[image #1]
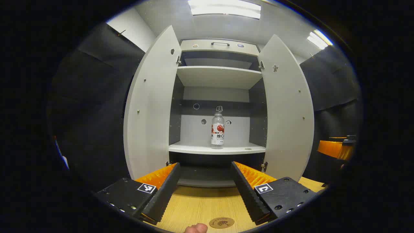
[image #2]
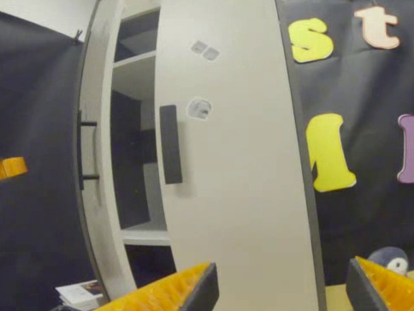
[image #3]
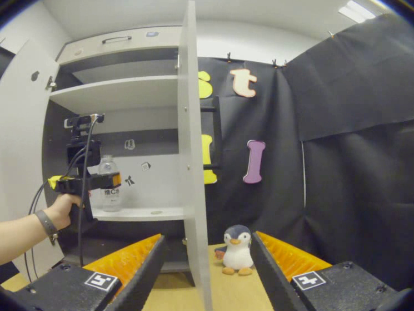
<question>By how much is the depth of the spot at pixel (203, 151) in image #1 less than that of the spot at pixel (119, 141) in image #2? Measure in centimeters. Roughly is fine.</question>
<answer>39cm.</answer>
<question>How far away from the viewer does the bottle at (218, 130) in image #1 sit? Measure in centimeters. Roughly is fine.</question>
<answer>45cm.</answer>
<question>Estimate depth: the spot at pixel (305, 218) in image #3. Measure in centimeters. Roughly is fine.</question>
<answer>104cm.</answer>
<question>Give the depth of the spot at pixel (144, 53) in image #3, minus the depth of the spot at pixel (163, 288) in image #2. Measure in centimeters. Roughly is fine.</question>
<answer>38cm.</answer>
